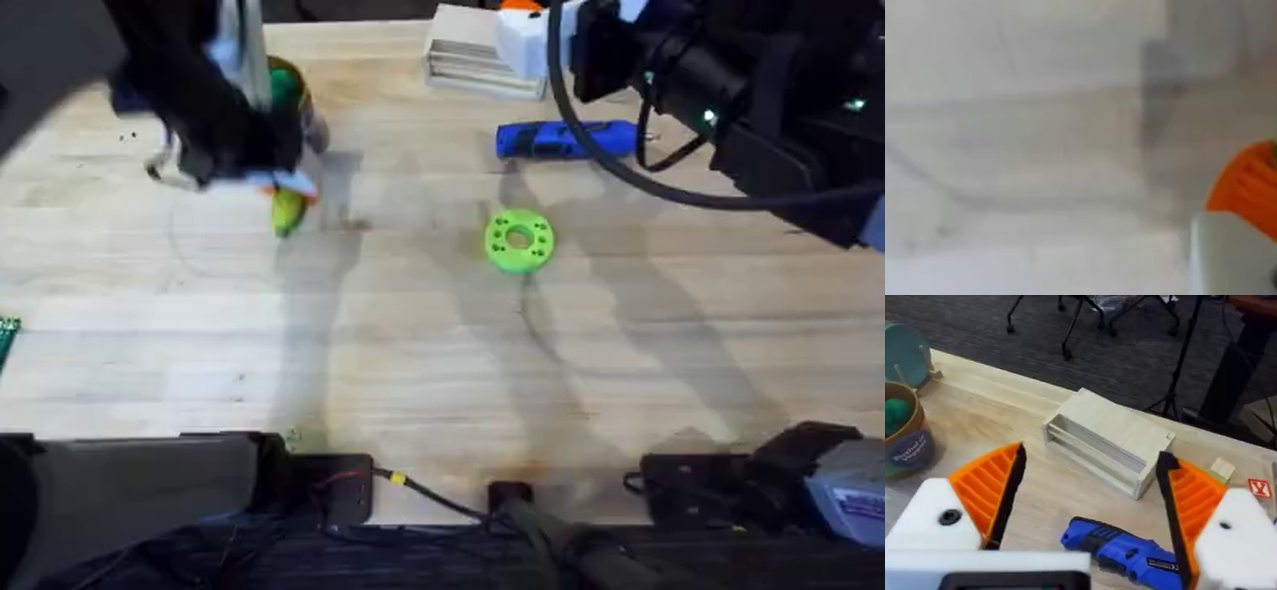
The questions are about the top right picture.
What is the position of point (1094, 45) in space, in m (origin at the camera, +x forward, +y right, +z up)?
(0.291, 0.008, 0.053)

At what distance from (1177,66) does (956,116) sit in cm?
12.2

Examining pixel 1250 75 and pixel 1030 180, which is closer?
pixel 1250 75

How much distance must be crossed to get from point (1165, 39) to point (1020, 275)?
0.170 meters

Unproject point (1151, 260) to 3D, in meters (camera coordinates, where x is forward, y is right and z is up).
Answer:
(0.341, 0.043, -0.070)

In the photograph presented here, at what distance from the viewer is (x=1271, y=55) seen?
0.283 metres

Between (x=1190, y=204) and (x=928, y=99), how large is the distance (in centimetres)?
15.5

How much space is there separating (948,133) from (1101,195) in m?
0.089

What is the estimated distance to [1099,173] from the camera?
321 mm

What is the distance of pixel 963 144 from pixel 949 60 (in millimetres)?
47

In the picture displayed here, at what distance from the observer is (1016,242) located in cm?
34.4

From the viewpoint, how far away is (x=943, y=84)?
0.309 m

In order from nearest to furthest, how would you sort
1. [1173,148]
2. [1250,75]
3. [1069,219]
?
[1250,75] < [1173,148] < [1069,219]

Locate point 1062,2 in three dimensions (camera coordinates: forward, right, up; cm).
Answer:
(28.4, -0.8, 7.2)

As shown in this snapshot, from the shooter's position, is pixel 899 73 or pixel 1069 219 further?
pixel 1069 219

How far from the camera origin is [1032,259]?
13.67 inches

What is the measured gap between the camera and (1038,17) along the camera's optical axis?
11.34 inches

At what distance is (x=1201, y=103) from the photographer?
0.977 feet

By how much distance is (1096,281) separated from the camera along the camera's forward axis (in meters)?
0.350

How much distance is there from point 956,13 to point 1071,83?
0.216ft

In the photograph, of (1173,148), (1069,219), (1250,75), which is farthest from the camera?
(1069,219)

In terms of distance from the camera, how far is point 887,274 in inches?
14.17
